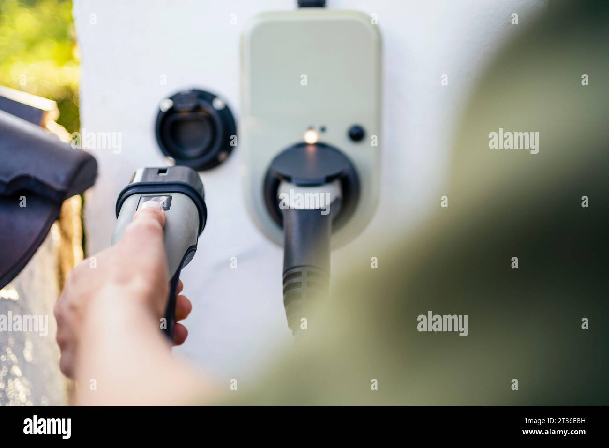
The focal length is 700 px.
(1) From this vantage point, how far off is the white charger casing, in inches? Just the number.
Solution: 34.3
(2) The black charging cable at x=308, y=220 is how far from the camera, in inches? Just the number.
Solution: 32.0
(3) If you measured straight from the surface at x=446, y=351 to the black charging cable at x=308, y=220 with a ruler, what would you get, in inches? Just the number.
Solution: 10.1
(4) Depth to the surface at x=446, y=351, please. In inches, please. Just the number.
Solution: 35.2
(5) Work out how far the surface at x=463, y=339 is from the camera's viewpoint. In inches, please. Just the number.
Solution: 35.2
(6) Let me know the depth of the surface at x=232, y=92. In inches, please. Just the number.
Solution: 36.0
